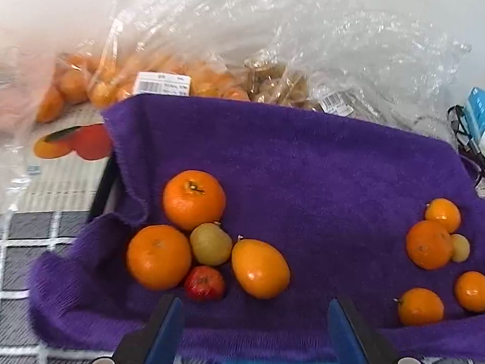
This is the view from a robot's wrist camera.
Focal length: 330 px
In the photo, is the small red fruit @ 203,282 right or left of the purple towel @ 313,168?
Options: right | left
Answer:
left
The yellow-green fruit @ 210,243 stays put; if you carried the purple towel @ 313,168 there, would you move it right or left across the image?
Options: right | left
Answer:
left
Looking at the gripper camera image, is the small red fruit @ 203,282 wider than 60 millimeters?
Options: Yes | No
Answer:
No
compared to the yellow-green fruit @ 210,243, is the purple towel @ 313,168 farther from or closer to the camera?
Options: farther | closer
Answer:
farther
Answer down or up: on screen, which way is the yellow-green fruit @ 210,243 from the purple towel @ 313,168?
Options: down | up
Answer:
down
